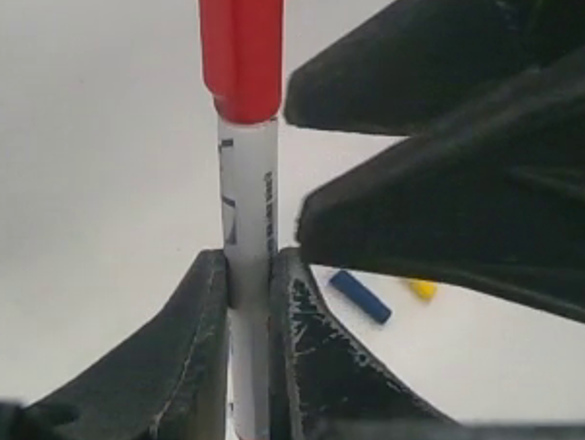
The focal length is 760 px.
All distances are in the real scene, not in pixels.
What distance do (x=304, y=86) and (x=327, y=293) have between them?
30.3 centimetres

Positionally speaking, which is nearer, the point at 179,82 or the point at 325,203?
the point at 325,203

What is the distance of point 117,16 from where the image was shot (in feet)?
1.519

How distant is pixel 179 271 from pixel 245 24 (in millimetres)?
323

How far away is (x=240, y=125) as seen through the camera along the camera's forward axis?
0.116m

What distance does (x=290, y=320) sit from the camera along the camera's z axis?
10.6cm

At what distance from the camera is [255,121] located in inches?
4.57

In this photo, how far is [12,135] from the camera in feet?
1.316

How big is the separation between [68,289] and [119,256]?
0.032m

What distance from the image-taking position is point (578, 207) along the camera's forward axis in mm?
125

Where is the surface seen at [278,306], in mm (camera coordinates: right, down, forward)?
(-2, 12, 113)

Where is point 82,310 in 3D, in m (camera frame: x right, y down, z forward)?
(-0.104, 0.044, 0.382)

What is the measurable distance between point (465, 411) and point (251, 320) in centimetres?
36.6

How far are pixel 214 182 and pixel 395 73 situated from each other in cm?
29.8

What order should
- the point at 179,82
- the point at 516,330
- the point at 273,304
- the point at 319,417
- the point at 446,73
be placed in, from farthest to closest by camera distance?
1. the point at 516,330
2. the point at 179,82
3. the point at 446,73
4. the point at 273,304
5. the point at 319,417

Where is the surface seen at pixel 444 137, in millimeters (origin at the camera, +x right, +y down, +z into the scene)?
(24, -13, 119)

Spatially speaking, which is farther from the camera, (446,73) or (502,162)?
(446,73)

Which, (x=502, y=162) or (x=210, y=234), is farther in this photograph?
(x=210, y=234)

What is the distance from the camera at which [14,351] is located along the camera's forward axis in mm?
360

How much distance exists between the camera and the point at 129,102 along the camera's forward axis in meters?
0.443

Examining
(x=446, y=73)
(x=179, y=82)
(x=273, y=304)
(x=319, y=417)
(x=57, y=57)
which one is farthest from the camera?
(x=179, y=82)

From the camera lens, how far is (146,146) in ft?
1.430

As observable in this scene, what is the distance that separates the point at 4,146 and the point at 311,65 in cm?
28.6
